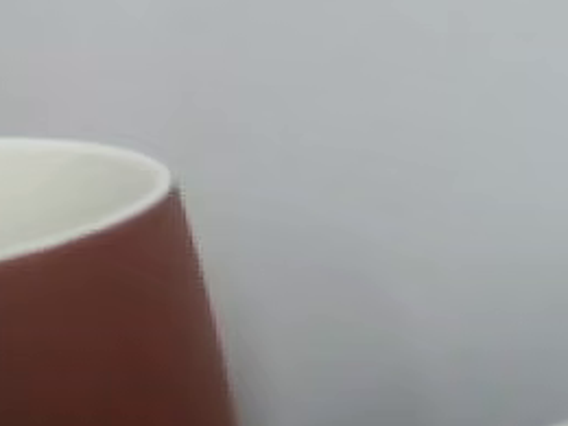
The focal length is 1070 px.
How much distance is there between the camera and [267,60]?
22.0 cm

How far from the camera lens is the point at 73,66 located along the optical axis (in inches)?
8.88

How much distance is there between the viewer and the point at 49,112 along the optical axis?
22.8 cm

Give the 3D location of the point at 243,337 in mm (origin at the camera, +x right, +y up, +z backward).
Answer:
(-9, -27, -235)

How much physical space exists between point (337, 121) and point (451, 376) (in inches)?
2.39

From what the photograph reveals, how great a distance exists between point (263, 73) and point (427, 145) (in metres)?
0.04

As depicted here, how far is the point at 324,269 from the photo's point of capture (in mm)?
229

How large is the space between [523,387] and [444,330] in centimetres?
2.2

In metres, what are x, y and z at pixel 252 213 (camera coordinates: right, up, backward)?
(-0.006, 0.000, -0.228)

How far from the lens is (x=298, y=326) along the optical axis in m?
0.23

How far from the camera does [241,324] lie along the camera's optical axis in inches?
9.23

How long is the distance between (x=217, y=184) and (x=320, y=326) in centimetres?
3.7

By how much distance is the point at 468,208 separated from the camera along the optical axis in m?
0.22

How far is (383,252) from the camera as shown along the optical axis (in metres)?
0.23

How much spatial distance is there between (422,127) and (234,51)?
40 millimetres

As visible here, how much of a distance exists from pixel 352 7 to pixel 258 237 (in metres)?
0.05

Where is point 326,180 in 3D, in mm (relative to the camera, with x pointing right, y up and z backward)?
(9, 7, -224)

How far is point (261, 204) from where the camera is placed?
0.23 metres
